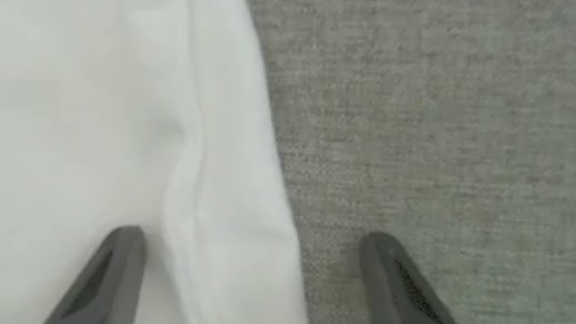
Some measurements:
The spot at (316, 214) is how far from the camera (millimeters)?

approx. 102 mm

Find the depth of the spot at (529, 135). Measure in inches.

approx. 4.0 in

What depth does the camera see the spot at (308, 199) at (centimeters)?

approx. 10.3 cm

